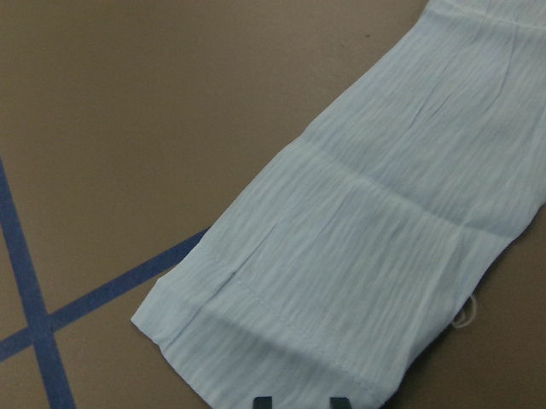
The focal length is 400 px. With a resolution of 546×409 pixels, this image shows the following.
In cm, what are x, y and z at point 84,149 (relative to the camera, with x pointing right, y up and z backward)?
(-11.6, 3.5, -24.4)

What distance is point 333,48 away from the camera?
10.89 inches

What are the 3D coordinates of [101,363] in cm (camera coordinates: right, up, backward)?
(-7.7, -7.1, -17.8)

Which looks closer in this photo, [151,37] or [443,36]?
[443,36]

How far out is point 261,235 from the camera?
204 mm

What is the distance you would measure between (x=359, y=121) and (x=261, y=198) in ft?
0.259

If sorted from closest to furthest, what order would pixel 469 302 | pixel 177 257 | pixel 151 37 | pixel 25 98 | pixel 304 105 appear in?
pixel 469 302, pixel 177 257, pixel 304 105, pixel 25 98, pixel 151 37

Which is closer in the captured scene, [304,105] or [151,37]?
[304,105]

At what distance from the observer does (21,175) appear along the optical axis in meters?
0.237

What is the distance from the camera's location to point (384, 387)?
161 millimetres

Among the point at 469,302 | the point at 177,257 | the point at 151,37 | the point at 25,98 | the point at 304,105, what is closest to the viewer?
the point at 469,302

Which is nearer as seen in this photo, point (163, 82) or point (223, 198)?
point (223, 198)

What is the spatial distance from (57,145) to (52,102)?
4.0 cm

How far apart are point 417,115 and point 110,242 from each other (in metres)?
0.190

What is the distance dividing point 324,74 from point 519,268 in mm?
163

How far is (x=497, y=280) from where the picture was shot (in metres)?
0.185

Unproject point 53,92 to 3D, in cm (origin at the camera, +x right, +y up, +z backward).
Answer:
(-15.2, 7.9, -27.3)

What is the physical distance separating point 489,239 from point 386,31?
0.168m

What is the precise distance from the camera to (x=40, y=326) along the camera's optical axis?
18.9 centimetres

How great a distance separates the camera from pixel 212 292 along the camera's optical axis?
0.625 feet

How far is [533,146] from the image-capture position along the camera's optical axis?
0.221m

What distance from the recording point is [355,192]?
0.699 feet

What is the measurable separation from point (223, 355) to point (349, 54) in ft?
0.689
